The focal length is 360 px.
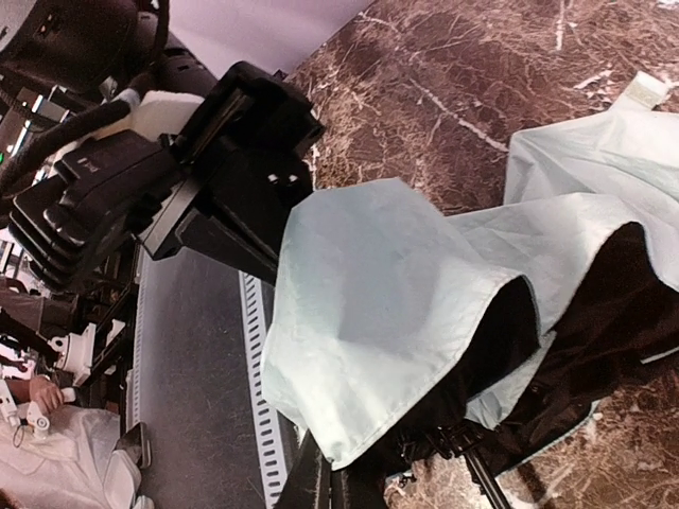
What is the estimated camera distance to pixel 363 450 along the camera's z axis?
73 millimetres

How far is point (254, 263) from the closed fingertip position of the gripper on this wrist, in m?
0.082

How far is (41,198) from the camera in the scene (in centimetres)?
6.5

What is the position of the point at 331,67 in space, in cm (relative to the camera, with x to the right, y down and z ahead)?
(0.3, -29.1, 51.3)

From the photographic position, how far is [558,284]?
0.127m

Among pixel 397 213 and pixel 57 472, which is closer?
pixel 397 213

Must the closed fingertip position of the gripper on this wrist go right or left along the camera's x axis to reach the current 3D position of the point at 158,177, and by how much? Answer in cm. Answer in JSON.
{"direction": "left", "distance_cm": 5.0}

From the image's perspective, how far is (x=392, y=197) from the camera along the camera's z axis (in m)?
0.131

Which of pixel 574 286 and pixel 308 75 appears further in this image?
pixel 308 75

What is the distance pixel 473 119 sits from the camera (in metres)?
0.303

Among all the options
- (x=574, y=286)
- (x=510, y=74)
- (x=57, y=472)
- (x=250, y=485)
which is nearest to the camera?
(x=574, y=286)

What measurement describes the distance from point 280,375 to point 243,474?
1.045ft

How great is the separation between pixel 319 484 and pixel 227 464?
36.2 centimetres

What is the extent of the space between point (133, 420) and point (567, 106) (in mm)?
780

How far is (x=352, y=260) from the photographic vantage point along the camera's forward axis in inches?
4.17

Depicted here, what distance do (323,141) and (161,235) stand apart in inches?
13.27

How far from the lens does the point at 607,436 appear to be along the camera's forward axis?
0.506 ft

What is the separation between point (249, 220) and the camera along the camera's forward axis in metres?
0.142

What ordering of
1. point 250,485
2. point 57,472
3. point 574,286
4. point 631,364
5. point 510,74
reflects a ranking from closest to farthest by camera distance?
point 574,286, point 631,364, point 510,74, point 250,485, point 57,472

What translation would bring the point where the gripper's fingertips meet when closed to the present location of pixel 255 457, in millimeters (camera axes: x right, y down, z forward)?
(-78, 158, 238)

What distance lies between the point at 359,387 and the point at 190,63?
0.170 m

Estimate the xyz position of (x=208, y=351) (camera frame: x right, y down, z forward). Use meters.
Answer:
(-0.161, 0.128, 0.454)

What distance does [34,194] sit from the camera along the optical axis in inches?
2.55

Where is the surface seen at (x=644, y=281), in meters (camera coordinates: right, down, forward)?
(0.164, 0.014, 0.140)

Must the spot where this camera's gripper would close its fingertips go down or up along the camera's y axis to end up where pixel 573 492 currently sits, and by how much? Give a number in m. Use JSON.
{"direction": "down", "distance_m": 0.092}

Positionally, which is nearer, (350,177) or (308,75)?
(350,177)

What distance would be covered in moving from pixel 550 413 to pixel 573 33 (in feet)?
1.092
